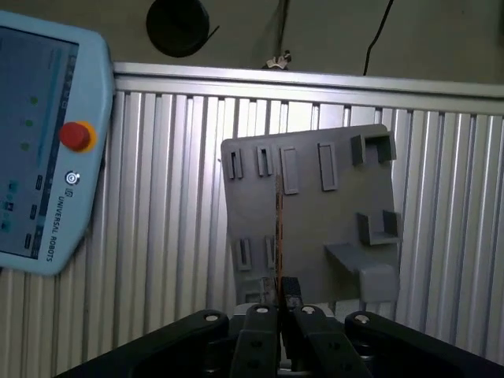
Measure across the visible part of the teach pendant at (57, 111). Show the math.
Real size ≈ 29.1 cm
Edges: (57, 23), (57, 273)
Size in pixels = 273 − 23 = 250 px
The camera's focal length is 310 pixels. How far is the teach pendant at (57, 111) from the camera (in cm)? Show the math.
Distance from the camera = focal length × real size ÷ size in pixels = 310 × 29.1 ÷ 250 = 36.1 cm
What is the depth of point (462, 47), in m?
1.17
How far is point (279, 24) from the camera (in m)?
1.18
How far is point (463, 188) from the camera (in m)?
0.39
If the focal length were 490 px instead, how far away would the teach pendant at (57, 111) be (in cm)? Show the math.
Distance from the camera = focal length × real size ÷ size in pixels = 490 × 29.1 ÷ 250 = 57.0 cm
